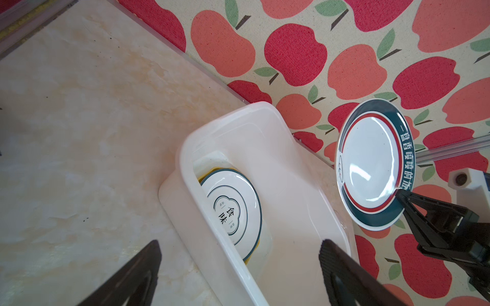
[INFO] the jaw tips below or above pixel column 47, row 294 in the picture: above
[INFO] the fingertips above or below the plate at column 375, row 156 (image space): below
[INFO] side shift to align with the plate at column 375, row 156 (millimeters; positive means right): 201
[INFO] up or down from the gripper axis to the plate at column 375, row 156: down
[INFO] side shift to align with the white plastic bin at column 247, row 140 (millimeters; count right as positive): 13
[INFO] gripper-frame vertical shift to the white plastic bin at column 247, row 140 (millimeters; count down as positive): 67
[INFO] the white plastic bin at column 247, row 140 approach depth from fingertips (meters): 0.286
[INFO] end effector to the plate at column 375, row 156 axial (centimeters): 16.3
